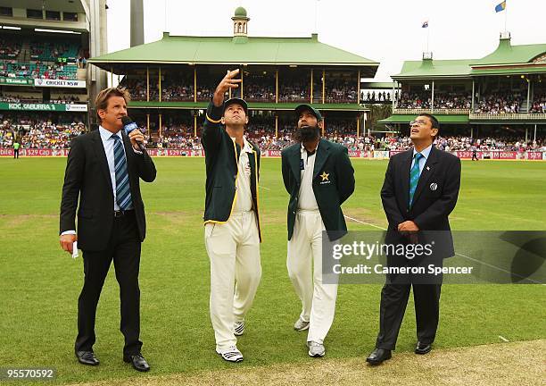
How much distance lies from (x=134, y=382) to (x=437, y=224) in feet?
9.50

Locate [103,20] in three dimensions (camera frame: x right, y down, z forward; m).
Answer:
(-21.99, -22.34, 73.12)

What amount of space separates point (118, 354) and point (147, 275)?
3011mm

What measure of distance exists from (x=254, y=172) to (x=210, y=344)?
65.5 inches

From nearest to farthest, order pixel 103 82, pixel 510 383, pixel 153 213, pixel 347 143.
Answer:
pixel 510 383 < pixel 153 213 < pixel 347 143 < pixel 103 82

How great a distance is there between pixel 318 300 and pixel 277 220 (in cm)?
829

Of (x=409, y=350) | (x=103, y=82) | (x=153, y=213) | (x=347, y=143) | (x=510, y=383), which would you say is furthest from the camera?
(x=103, y=82)

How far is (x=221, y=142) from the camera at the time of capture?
16.7ft

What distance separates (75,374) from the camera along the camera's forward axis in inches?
178

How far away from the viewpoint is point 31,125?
60.7 meters

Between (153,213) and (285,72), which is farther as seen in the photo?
(285,72)

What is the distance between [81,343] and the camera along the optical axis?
15.8ft

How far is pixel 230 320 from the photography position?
16.6 ft

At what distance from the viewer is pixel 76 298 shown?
6773 mm

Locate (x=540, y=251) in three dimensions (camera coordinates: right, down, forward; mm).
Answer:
(4456, 975, 9375)

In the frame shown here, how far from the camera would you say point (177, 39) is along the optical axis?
65188 mm

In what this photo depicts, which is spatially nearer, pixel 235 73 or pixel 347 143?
pixel 235 73

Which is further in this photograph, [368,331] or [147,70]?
[147,70]

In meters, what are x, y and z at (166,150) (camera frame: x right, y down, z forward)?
(-9.77, -3.88, 51.53)

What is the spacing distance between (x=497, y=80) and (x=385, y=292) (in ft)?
209

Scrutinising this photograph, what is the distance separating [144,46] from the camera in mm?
62500

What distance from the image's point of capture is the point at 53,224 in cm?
1261

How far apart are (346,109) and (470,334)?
54.3 m
